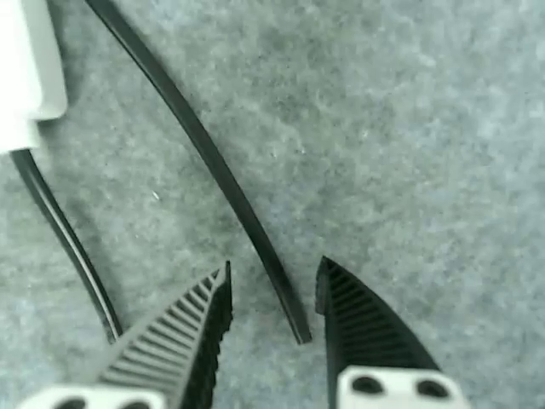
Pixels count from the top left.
In camera coordinates, the spot at (23,218) has a depth of 11.7 cm.
The distance between the lens and the spot at (492,123) is 12.6 cm.
The spot at (200,155) has a depth from the camera of 11.9 cm.
The camera sees the spot at (241,175) at a depth of 12.2 cm.
The difference in camera distance, the spot at (300,286) minus the spot at (107,386), is 5.5 cm.
From the lens, the spot at (476,80) is about 12.3 cm away.
